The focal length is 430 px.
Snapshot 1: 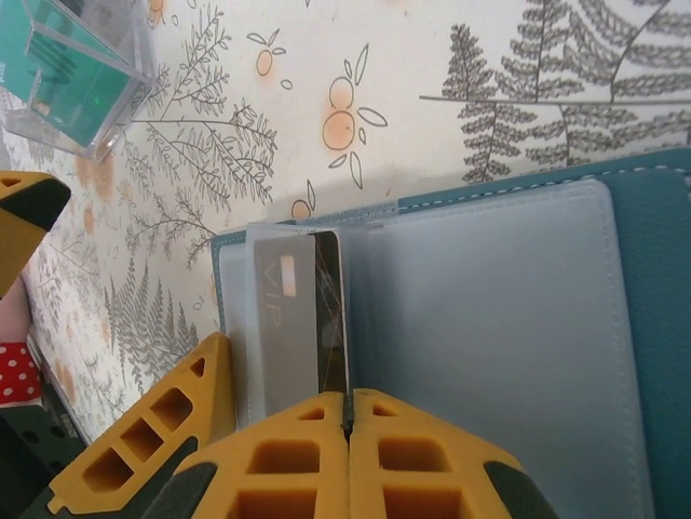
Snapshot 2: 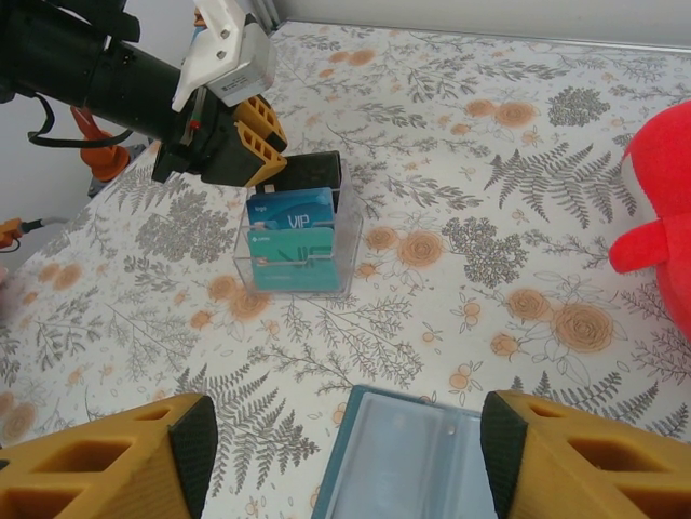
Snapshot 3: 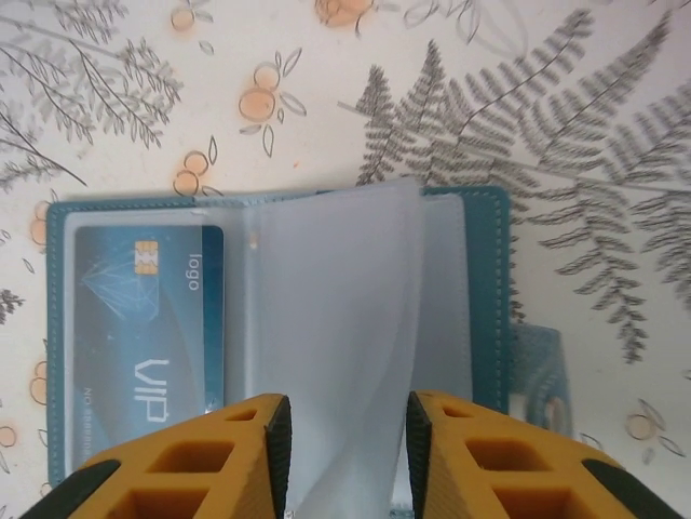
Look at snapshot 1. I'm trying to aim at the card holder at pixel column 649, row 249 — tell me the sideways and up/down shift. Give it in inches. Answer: Right: 2.0 in; up: 1.7 in.
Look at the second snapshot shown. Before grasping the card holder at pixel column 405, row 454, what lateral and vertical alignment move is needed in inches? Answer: Right: 1.6 in; down: 7.0 in.
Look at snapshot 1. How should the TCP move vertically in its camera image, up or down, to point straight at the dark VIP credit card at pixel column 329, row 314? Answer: Up.
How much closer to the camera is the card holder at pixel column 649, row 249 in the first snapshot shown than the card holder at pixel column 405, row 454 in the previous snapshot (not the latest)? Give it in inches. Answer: 8.7 in.
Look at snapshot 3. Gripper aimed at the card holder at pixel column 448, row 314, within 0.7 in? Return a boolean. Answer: False
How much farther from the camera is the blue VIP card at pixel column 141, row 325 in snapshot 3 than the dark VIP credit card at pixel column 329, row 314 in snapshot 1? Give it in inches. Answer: 1.5 in.
